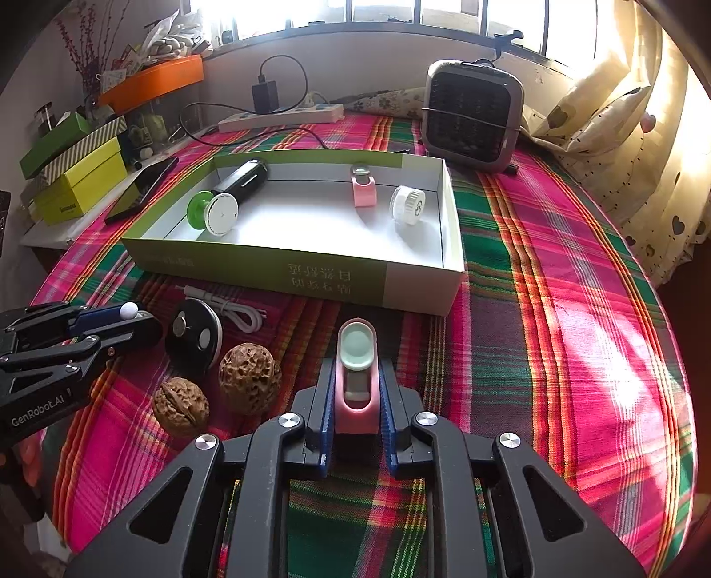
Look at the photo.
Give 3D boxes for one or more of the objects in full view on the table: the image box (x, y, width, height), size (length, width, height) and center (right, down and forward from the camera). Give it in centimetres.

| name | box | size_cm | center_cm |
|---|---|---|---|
| brown walnut | [219, 343, 62, 72] | [2.7, 2.4, 2.6] | [-4.5, 4.2, 10.9] |

